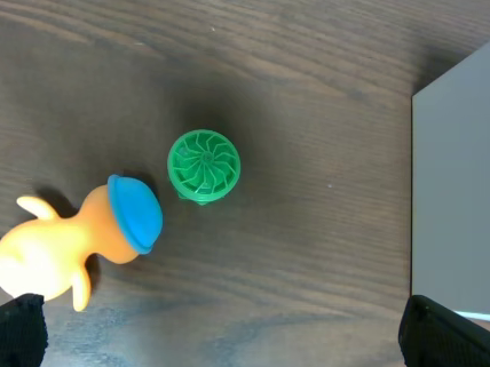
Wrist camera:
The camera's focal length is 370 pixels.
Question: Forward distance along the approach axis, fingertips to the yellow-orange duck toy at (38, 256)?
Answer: About 9.9 cm

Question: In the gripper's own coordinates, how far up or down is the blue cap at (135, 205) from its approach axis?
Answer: Down by 4.1 cm

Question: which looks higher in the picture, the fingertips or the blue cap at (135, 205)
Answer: The blue cap at (135, 205)

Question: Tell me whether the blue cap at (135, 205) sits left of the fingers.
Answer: Yes

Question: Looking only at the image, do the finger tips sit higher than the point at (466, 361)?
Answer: Yes

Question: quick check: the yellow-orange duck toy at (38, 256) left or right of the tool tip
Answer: Left

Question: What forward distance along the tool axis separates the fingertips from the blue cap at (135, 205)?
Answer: About 12.9 cm

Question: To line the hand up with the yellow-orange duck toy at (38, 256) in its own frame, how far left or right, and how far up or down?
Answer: Left by 10.1 cm, down by 5.7 cm

